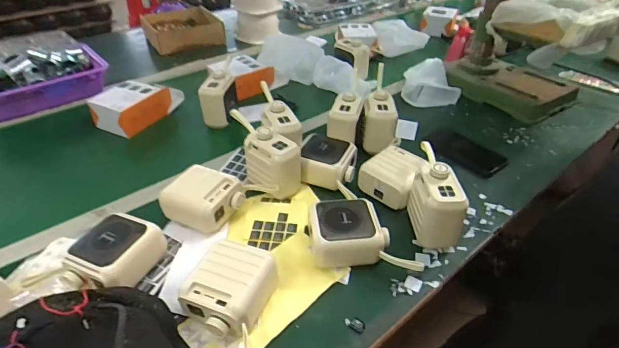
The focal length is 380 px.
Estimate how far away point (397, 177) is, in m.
0.59
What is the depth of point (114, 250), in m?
0.45
